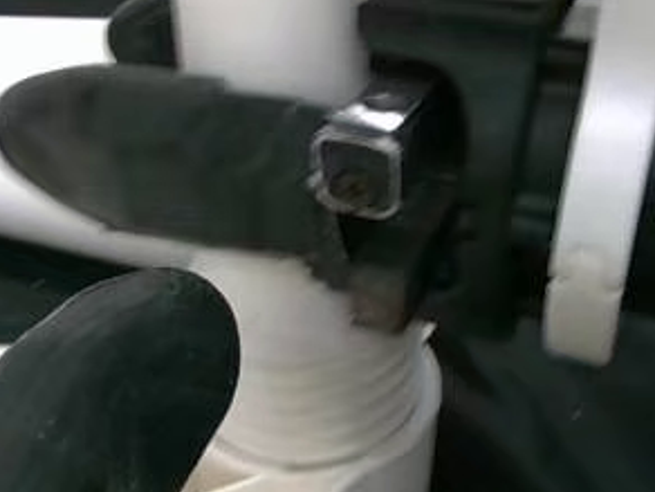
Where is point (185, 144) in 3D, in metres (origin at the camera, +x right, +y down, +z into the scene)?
(-0.022, -0.016, 0.147)

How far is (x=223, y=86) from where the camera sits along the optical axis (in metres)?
0.15

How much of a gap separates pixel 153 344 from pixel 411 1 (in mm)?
75

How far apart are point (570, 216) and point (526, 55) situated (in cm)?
2.4

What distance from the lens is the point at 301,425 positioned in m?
0.18

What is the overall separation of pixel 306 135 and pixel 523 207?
34 mm

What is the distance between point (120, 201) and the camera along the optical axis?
15.8cm

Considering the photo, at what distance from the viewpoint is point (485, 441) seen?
20.3 cm

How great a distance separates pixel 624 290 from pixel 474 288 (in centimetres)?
2.3

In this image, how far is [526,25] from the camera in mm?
128

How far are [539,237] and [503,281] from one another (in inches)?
0.44

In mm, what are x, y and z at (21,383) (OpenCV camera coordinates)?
(-23, 10, 71)

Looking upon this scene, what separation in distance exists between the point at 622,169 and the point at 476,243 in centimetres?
2.7

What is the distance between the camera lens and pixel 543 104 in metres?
0.13

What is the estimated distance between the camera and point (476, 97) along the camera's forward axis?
133mm

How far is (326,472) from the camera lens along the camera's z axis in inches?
7.12

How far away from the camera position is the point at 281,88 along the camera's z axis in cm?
14.5

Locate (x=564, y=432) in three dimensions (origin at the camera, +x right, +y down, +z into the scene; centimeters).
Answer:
(5.3, 4.1, 20.2)
